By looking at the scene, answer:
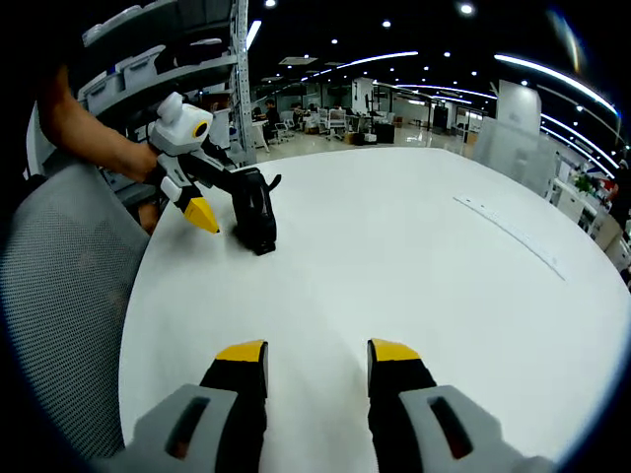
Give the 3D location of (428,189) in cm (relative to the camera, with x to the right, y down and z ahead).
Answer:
(23.4, -11.7, 39.4)

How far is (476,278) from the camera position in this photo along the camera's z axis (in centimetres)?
19.1

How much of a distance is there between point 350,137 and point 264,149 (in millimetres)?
1910

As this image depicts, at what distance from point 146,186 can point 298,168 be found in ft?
3.14

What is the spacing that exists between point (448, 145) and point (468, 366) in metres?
5.56

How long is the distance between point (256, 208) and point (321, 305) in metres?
0.13

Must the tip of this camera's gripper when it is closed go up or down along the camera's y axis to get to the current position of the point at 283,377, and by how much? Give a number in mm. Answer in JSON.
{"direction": "down", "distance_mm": 36}

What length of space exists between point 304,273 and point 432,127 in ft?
22.32

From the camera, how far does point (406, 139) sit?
14.334ft

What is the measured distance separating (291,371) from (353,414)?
5.5cm

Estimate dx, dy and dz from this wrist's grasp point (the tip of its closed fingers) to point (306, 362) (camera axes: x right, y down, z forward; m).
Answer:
(-0.014, 0.027, 0.013)

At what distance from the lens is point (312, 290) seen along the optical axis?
19.7 centimetres

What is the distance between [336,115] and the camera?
4.49 meters

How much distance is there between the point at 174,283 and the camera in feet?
0.67

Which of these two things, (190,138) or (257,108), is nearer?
(190,138)

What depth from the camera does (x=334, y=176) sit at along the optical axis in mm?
450

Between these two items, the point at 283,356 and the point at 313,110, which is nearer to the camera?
the point at 283,356

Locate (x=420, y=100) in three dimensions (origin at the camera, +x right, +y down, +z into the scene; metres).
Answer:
(3.228, -4.594, 4.898)

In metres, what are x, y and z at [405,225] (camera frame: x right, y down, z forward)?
(0.125, -0.027, 0.283)

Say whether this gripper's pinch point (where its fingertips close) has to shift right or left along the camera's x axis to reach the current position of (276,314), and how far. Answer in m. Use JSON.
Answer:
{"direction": "left", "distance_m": 0.042}

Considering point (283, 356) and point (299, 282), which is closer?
point (283, 356)

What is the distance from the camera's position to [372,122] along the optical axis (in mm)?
4143

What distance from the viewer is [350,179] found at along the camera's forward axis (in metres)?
0.43

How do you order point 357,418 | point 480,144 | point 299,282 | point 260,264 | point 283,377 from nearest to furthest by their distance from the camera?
point 357,418, point 283,377, point 299,282, point 260,264, point 480,144

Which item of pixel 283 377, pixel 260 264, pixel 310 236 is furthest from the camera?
pixel 310 236

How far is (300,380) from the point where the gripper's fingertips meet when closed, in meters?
0.04

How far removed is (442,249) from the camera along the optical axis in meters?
0.23
